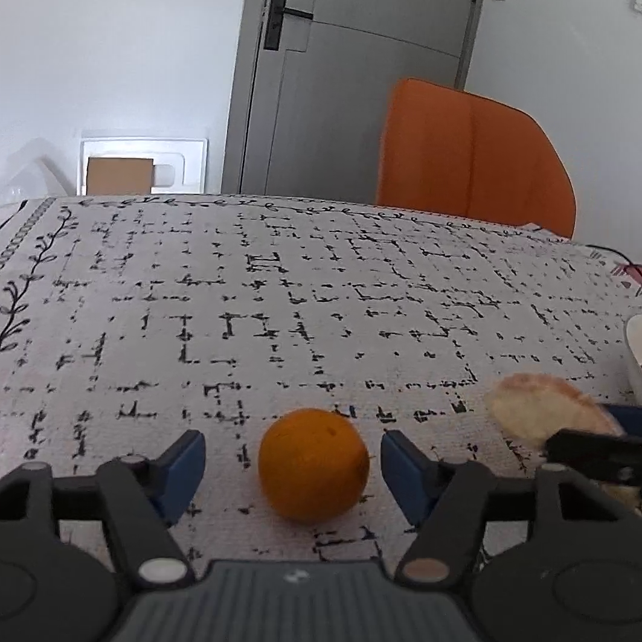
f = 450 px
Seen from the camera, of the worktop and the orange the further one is the worktop.
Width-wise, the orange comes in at 3.9 cm.
